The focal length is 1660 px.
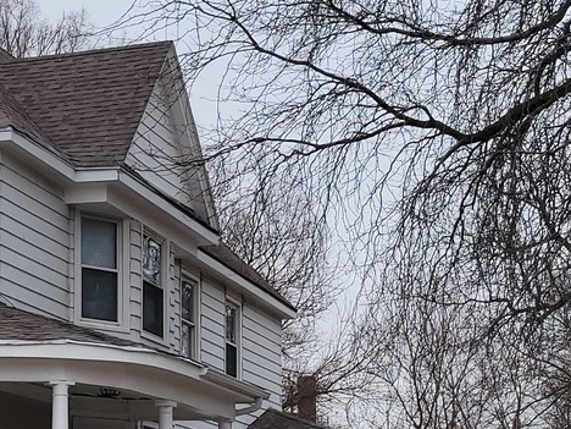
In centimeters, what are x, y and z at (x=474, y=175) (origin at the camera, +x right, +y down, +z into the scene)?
(176, -36, 1588)

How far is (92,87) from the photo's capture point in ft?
74.2

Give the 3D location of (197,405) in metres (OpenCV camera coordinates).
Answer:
(-1.04, 2.24, 19.38)

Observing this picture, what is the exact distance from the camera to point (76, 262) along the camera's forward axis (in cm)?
2036

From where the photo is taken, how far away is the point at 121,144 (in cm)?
2069

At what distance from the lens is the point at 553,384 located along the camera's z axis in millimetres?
31273

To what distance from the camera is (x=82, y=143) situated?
20.9 m

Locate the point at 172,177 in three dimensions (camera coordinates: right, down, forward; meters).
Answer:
(-1.58, -0.50, 23.10)

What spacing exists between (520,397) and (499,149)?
15.2 metres

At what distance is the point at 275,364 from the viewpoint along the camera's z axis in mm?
30430

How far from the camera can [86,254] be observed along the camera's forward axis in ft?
67.6

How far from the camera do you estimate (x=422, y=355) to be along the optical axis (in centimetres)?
1764

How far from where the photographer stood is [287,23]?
16123mm

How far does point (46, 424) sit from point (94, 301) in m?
1.96
